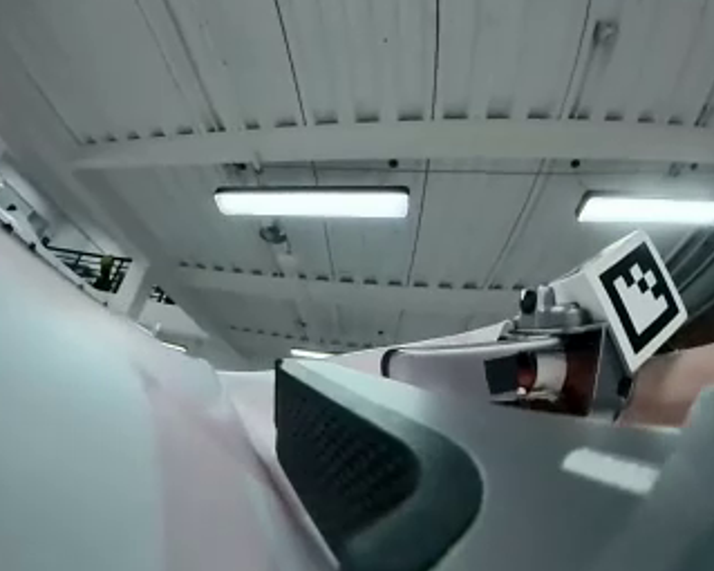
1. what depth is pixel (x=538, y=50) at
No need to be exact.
roughly 1.40 metres
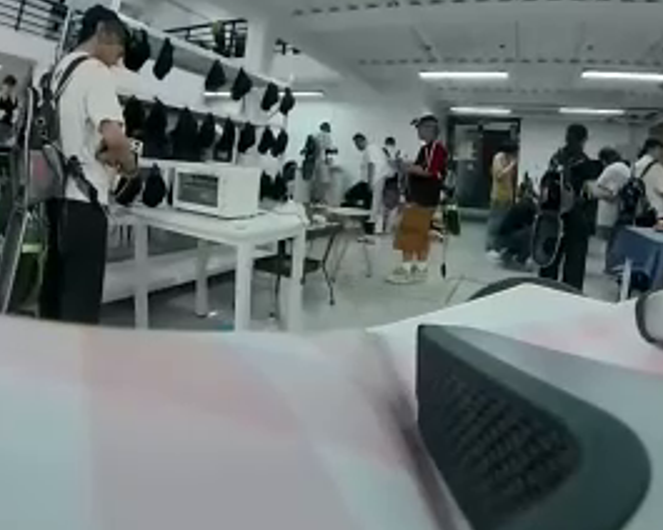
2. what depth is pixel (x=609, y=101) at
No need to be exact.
roughly 3.89 metres
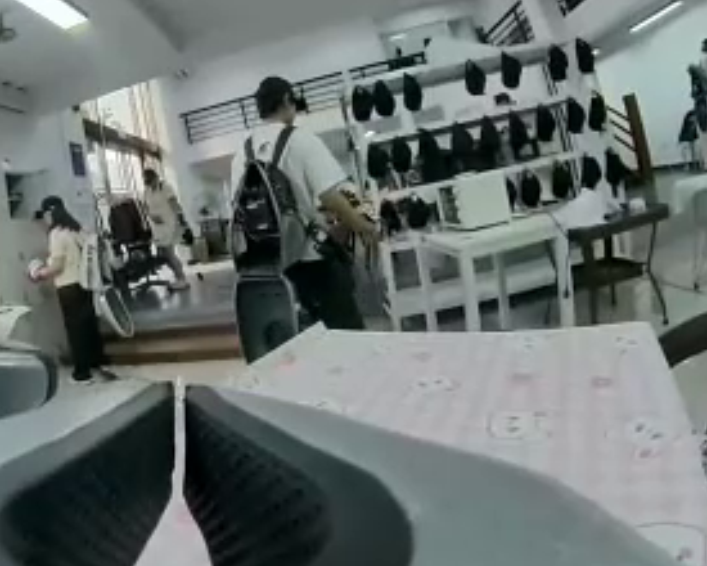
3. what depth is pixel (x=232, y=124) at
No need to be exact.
roughly 4.98 metres
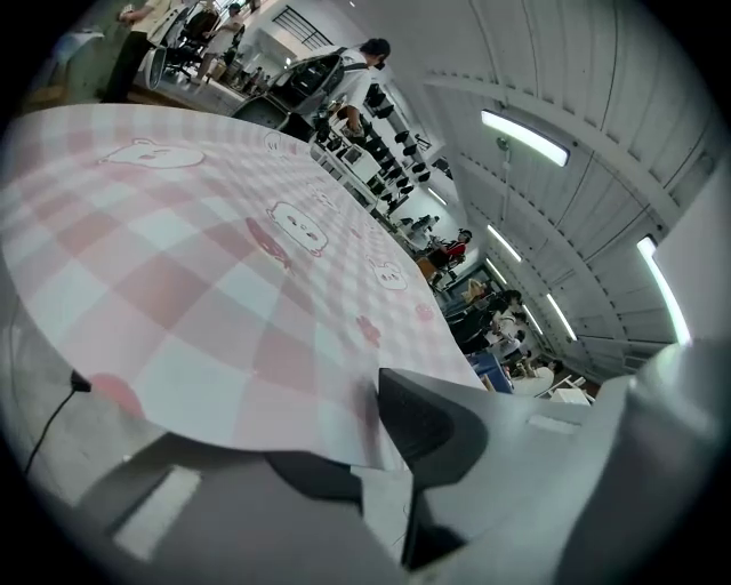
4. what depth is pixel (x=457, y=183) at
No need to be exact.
roughly 3.84 metres
